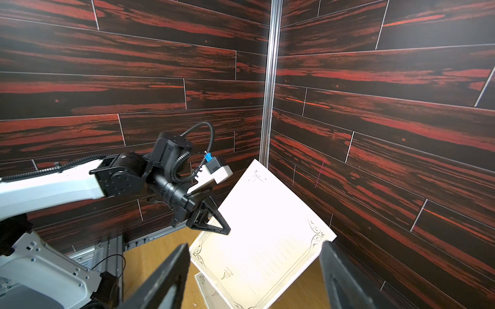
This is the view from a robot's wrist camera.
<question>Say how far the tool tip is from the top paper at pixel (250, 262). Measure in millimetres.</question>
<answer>292 mm</answer>
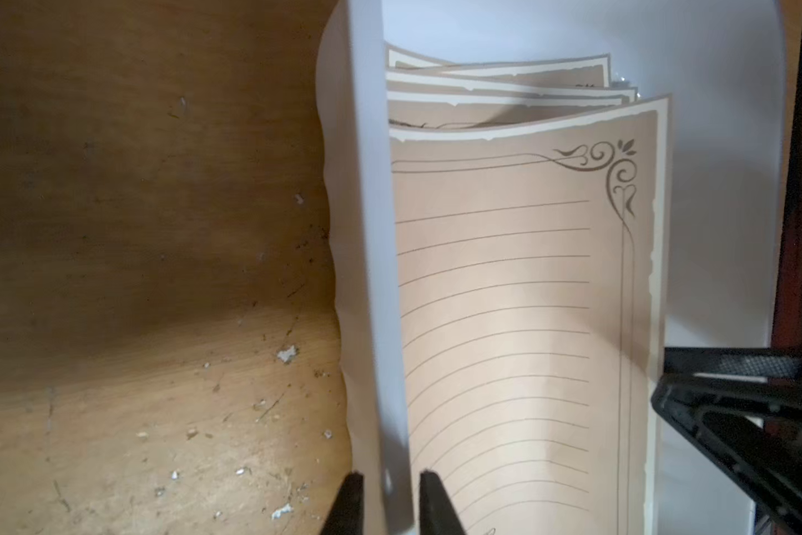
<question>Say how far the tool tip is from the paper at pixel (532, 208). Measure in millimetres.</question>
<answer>136 mm</answer>
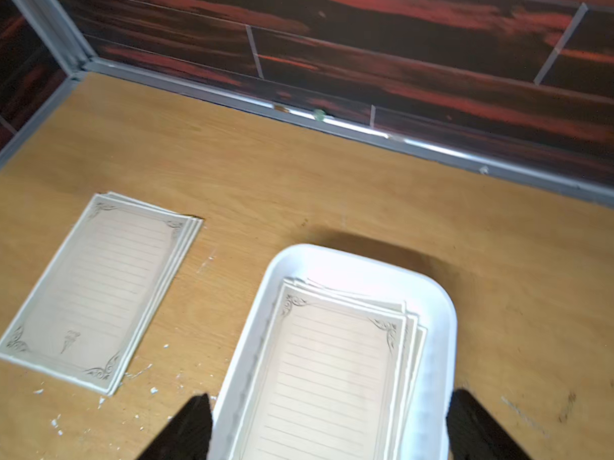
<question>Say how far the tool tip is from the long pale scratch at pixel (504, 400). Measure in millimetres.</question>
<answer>444 mm</answer>
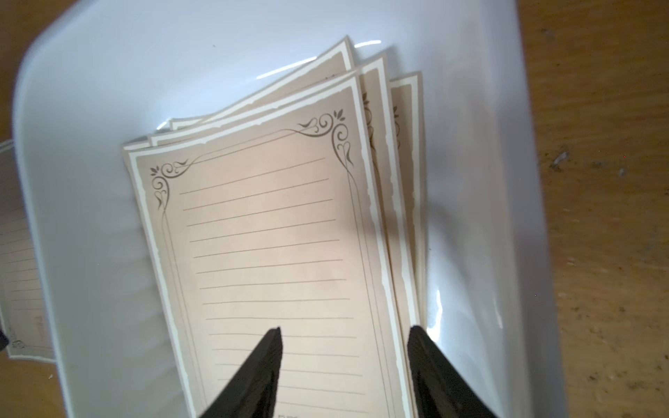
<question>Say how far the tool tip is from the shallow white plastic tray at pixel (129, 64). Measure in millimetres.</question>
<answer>183 mm</answer>
